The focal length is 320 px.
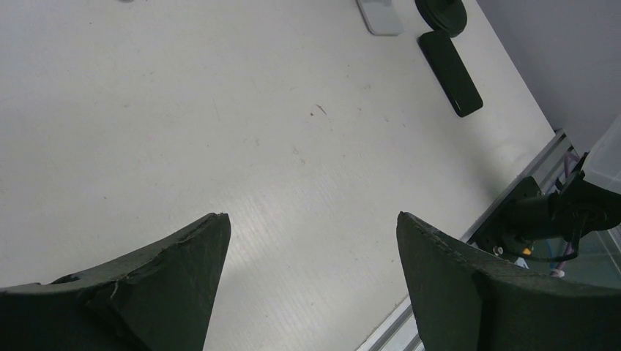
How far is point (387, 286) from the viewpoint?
0.348 meters

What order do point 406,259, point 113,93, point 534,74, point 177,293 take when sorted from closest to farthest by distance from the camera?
1. point 177,293
2. point 406,259
3. point 113,93
4. point 534,74

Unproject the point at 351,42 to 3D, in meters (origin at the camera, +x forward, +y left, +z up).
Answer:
(0.428, -0.051, 0.183)

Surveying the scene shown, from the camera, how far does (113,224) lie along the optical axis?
0.248m

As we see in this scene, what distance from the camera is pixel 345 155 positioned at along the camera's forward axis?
37.1 cm

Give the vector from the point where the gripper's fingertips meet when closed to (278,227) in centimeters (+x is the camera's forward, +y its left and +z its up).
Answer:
(16.0, 3.3, -3.0)

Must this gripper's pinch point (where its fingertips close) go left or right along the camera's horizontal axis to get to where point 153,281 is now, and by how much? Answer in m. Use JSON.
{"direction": "left", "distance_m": 0.040}

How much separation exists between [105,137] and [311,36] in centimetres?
26.1

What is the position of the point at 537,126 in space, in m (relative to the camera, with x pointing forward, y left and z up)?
(0.602, -0.428, 0.099)

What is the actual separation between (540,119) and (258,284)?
0.631 meters

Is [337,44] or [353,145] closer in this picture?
[353,145]

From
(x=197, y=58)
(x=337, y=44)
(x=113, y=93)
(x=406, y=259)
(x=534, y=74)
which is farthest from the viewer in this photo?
(x=534, y=74)

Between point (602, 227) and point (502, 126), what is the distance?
0.754 ft

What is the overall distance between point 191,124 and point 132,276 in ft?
0.807

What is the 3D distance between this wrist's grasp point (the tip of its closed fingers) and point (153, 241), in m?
0.172

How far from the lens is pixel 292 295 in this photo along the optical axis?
0.976 feet

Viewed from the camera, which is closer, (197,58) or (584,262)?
(197,58)

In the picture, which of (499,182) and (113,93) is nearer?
(113,93)

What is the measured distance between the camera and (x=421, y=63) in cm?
48.6

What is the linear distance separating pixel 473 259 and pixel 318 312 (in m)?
0.246

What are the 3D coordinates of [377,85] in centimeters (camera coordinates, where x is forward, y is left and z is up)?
(42.8, -8.5, 12.5)

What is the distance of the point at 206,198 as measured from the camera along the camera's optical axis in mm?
286

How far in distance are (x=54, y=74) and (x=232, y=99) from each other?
146mm

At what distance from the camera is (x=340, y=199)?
35.1 cm

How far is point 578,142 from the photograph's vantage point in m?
0.648

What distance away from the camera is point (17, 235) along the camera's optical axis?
221 mm

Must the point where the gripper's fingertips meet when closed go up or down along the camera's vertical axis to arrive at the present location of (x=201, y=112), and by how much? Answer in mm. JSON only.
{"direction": "up", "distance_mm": 81}
